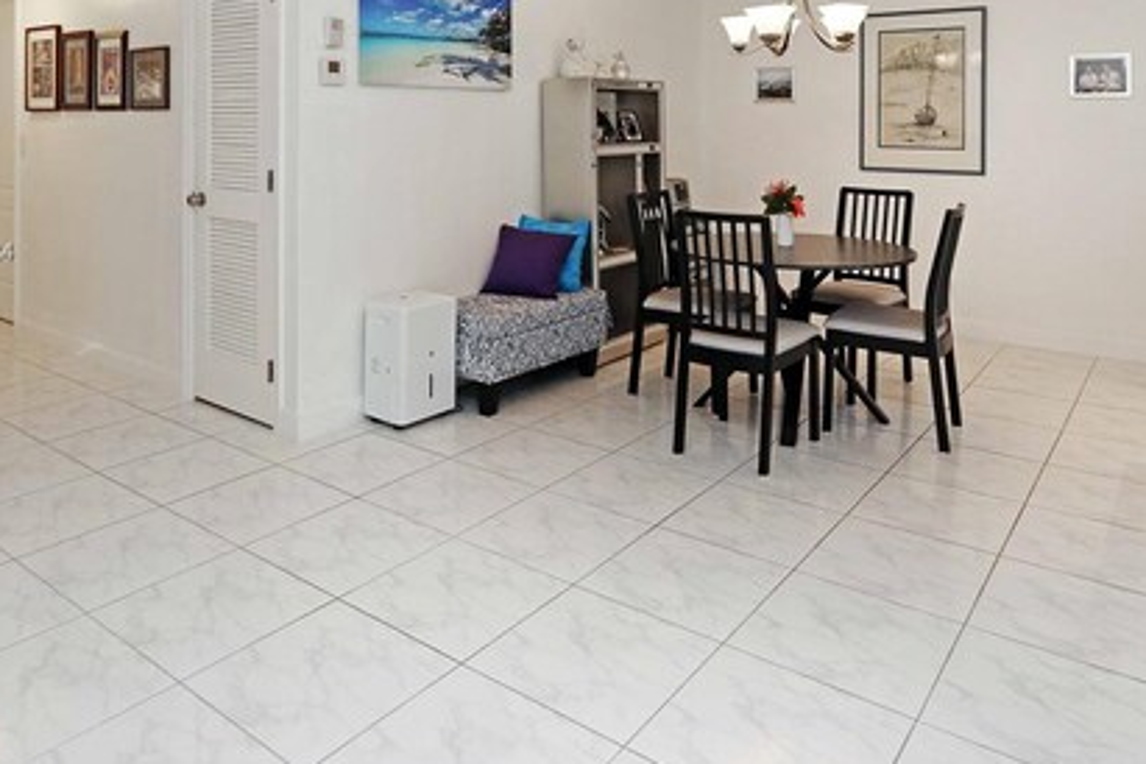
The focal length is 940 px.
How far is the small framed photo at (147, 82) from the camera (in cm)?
460.2
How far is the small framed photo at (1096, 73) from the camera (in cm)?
529.3
